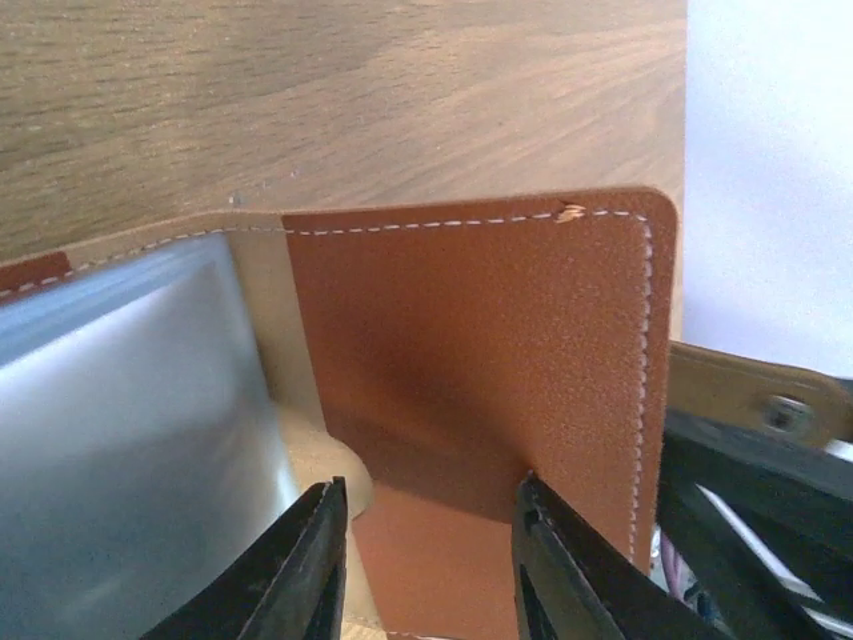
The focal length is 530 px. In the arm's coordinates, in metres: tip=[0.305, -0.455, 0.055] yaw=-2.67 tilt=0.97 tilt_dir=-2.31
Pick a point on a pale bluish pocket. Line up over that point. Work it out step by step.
Pale bluish pocket: pixel (121, 442)
Where the gripper would land: (365, 491)
Offset right in the picture: about -0.038 m
Offset up in the picture: about 0.018 m
Picture right, in the arm's axes = (cos(yaw), sin(yaw)) = (cos(-2.67), sin(-2.67)) = (-0.891, -0.454)
Picture up, in the arm's axes = (-sin(yaw), cos(yaw)) = (0.454, -0.891)
Move = offset right * picture right + offset up * picture up = -0.038 * (-0.891, -0.454) + 0.018 * (0.454, -0.891) = (0.042, 0.001) m
Goal = tip + move = (0.305, -0.455) + (0.042, 0.001) = (0.347, -0.454) m
Length of the move = sqrt(0.042^2 + 0.001^2) = 0.042 m
Lined up before moving (within 0.02 m)? 0.042 >= 0.02, so no
